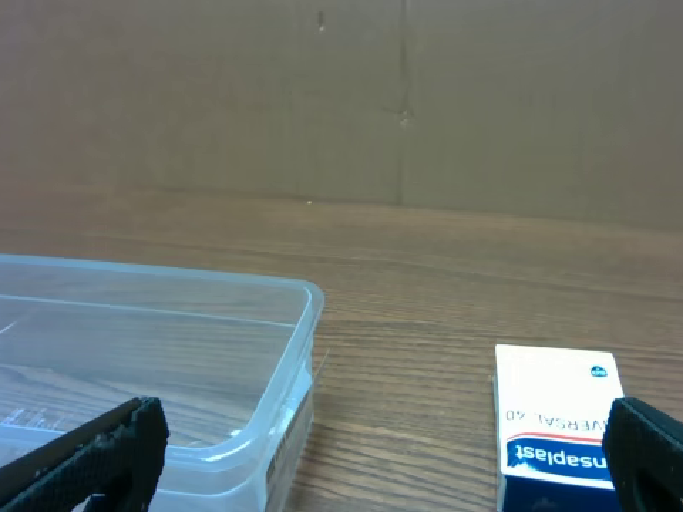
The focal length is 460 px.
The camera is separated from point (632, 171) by 21 inches.
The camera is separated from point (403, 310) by 17 inches.
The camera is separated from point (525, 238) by 21 inches.
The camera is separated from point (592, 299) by 17 inches.
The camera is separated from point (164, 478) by 8 inches.
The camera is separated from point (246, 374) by 13 inches.
